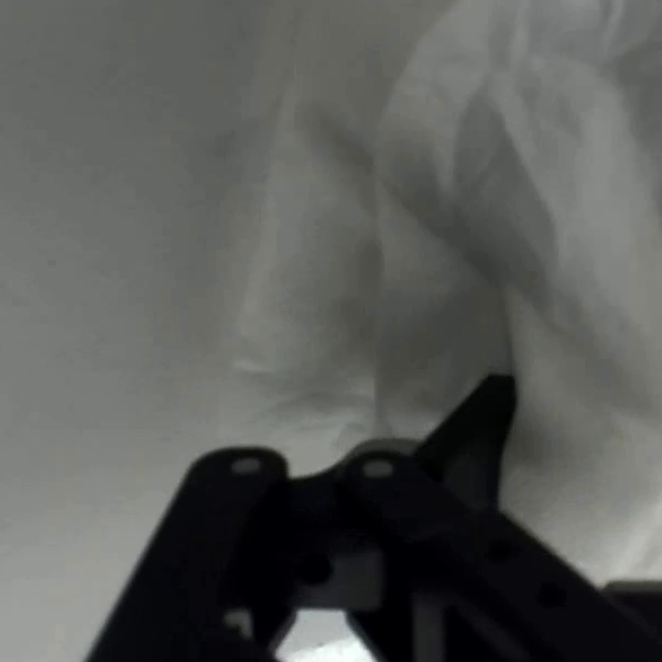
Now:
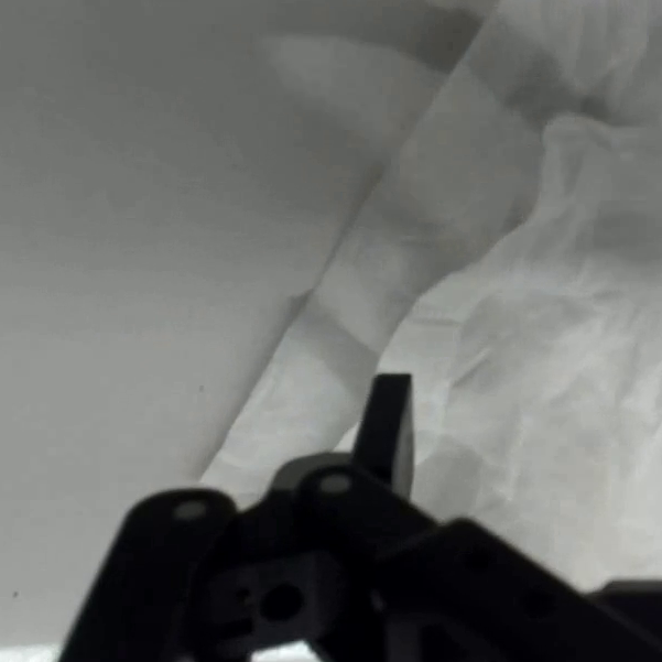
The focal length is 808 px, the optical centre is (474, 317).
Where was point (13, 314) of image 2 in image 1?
[51, 352]
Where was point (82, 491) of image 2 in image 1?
hidden
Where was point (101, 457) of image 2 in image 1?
hidden
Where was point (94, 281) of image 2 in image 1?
[137, 290]
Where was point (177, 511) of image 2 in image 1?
on the gripper
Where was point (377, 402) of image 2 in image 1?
on the gripper
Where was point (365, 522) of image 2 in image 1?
on the gripper
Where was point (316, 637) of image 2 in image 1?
on the gripper
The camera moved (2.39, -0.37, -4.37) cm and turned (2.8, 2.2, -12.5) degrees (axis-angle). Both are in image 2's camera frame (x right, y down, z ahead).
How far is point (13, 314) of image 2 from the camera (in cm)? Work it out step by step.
In image 1: (51, 352)
Lens distortion: small
With the camera's turn undone = (51, 352) rotated by (-2.8, -2.2, 12.5) degrees = (9, 295)
Shift in y = 295 − 314 = -19 px
Pixels from centre = 295 − 317 = -22 px
Depth = (focal length × move down − pixels from centre × move ahead) ÷ shift = (808 × (-0.37) − (-22) × (-4.37)) ÷ (-19) = (-298.96 − 96.14) ÷ (-19) = -395.1 ÷ (-19) = 20.8 cm
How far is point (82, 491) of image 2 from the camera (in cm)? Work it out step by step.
In image 1: hidden, so can't triangulate
Depth by eye ≈ 20.9 cm
